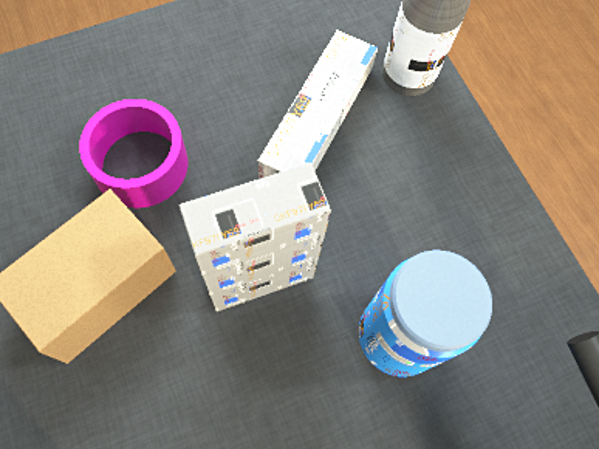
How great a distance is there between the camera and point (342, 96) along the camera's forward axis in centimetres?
57.4

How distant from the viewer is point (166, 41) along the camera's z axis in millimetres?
632

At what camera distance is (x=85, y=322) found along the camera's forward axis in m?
0.472

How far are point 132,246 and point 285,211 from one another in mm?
159

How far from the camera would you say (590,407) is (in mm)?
521

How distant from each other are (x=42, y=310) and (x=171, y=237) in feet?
0.451

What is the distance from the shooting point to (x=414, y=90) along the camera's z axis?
0.613 meters

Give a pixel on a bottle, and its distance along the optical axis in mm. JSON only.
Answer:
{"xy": [429, 19], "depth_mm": 511}

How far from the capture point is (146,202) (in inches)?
21.78

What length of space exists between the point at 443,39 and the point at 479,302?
0.862 ft

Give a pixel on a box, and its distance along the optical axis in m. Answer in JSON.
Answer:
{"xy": [82, 277], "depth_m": 0.466}

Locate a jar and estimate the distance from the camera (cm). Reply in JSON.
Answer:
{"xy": [426, 313], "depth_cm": 39.3}

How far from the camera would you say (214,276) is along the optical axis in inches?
16.88

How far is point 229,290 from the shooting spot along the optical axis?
48.0 centimetres

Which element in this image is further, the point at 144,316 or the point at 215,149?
the point at 215,149

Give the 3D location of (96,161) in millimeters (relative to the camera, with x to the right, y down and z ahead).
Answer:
(-194, -60, 554)

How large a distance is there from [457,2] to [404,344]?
11.69 inches

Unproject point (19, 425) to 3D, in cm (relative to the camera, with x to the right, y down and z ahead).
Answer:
(-23.4, 16.7, 49.2)
